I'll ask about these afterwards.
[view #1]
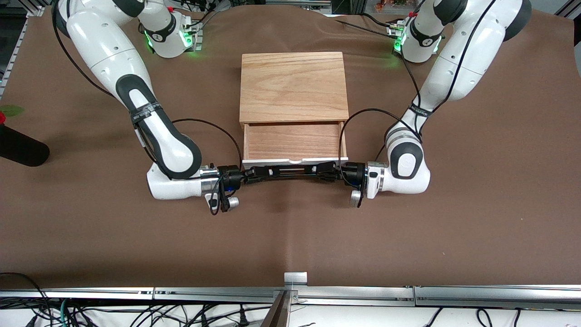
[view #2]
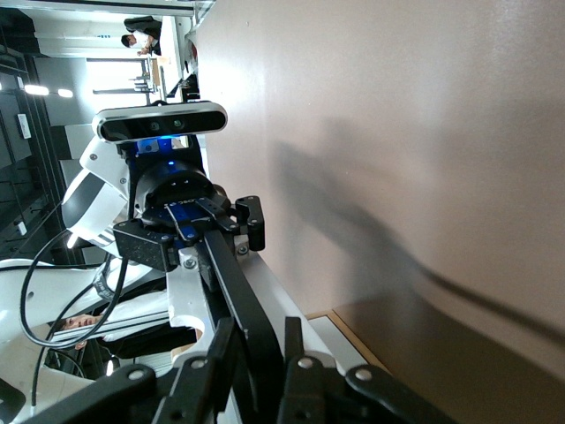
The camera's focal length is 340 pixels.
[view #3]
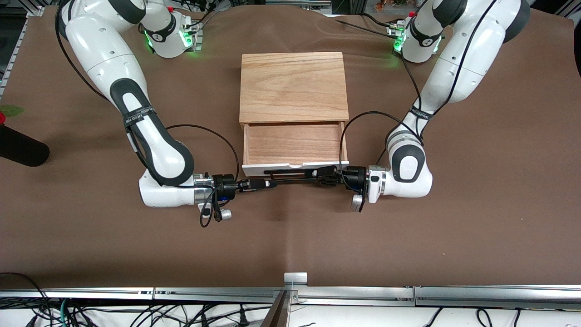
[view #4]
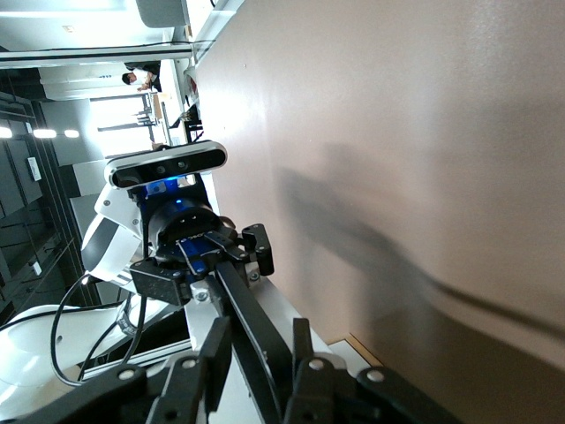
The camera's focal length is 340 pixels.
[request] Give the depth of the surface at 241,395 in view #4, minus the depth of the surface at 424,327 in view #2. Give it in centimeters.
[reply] -11.2 cm
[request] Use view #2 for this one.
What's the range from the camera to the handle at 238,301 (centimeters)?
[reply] 16.8 cm
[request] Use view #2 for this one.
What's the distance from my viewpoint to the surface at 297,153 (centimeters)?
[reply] 49.7 cm
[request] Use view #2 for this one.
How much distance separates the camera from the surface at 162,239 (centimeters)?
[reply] 25.6 cm
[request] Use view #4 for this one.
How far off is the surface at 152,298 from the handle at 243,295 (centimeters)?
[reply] 12.3 cm
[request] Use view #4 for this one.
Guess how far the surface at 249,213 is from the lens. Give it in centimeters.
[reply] 90.9 cm
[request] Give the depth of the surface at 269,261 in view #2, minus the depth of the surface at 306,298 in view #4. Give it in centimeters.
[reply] 9.9 cm
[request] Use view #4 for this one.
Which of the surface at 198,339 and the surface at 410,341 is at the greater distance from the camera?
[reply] The surface at 410,341
